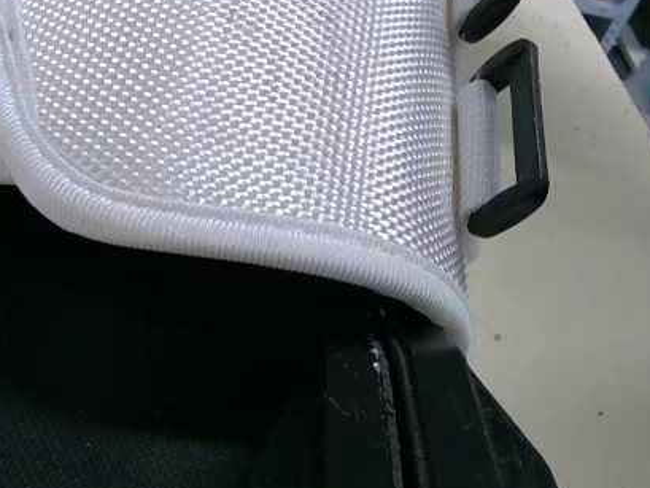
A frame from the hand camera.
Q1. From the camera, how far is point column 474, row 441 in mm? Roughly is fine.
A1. 61

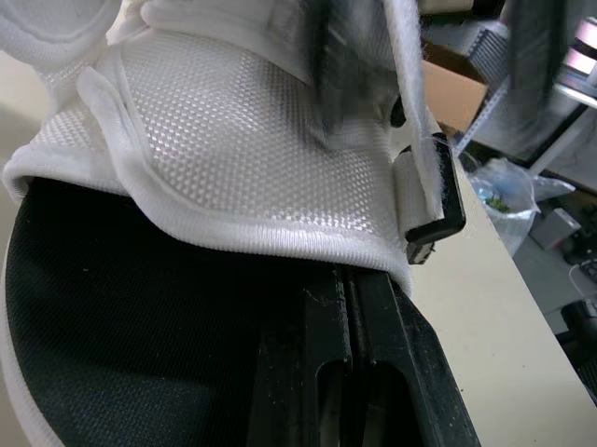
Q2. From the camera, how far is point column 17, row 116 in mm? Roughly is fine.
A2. 134

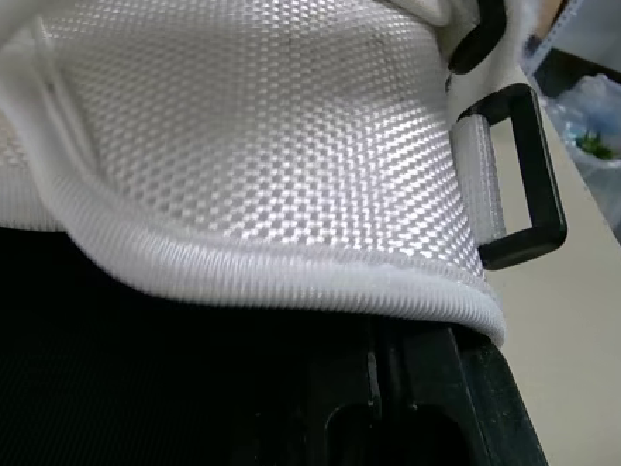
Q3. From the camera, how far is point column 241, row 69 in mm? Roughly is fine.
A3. 62

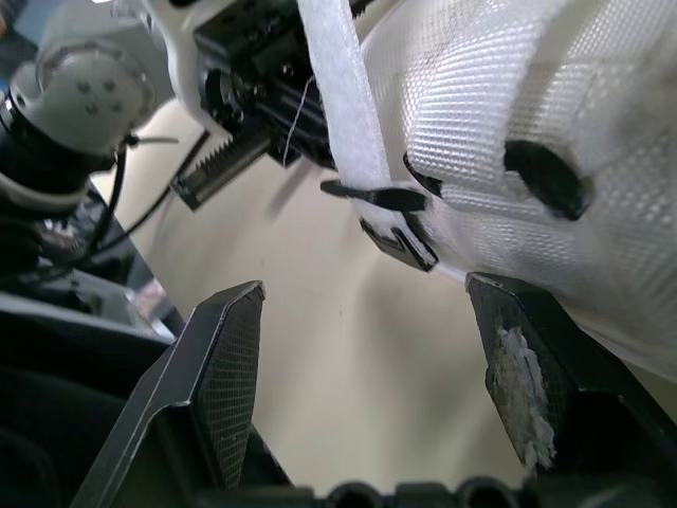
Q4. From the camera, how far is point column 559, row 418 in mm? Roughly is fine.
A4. 63

